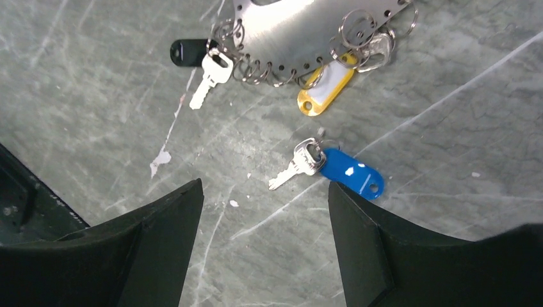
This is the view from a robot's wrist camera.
**Write the position of the yellow tag relative to the camera as x, y, z, in millimetres, using the axes x right, y down, z forward.**
[27, -37, 192]

